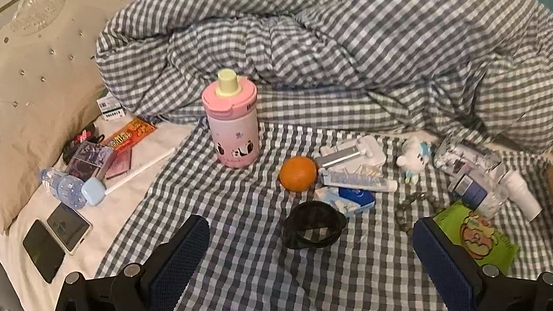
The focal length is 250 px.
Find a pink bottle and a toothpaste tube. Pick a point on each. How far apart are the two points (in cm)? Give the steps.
Pink bottle: pixel (234, 130), depth ≈ 35.9 cm
Toothpaste tube: pixel (356, 181), depth ≈ 34.6 cm
Difference in the image plane ≈ 19.3 cm
Depth difference = 35.9 - 34.6 = 1.3 cm
Total distance = √(difference in the image plane² + depth difference²) = √(19.3² + 1.3²) = 19.3 cm
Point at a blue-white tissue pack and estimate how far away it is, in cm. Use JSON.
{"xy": [352, 200], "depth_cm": 33.3}
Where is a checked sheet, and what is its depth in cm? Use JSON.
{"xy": [248, 294], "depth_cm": 24.6}
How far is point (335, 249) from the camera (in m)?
0.30
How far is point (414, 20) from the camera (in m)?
0.32
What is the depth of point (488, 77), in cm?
34.2
